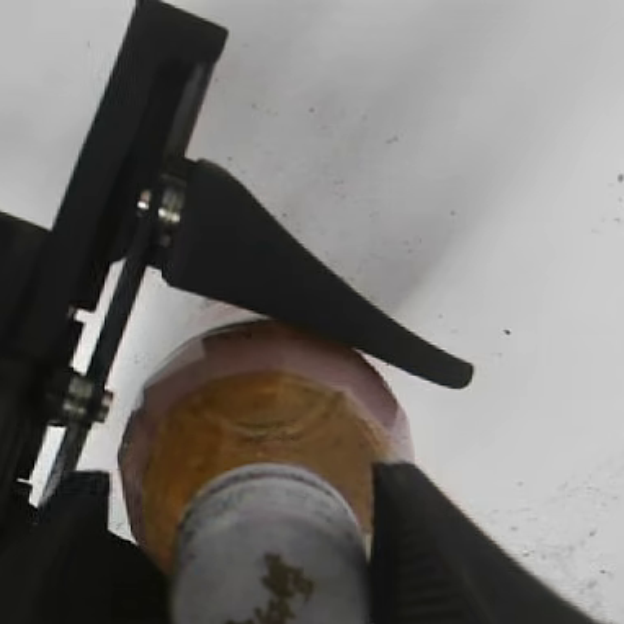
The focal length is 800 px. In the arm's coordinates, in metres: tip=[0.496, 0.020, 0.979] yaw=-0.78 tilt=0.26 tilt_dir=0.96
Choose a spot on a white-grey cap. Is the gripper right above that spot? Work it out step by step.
White-grey cap: at (267, 597)
Where the gripper would land: (242, 529)
Error right in the picture ≈ 0.004 m
Error up in the picture ≈ -0.005 m
Picture right, in the arm's axes = (cos(yaw), sin(yaw)) = (cos(-0.78), sin(-0.78)) = (0.711, -0.703)
Picture up, in the arm's axes = (-sin(yaw), cos(yaw)) = (0.703, 0.711)
Move = error right × picture right + error up × picture up = 0.004 × (0.711, -0.703) + (-0.005) × (0.703, 0.711) = (-0.001, -0.006) m
New position = tip + move = (0.496, 0.020) + (-0.001, -0.006) = (0.495, 0.014) m
Distance to move = √((-0.001)² + (-0.006)²) = 0.006 m
Lined up (within 0.02 m)? 0.006 < 0.02, so yes
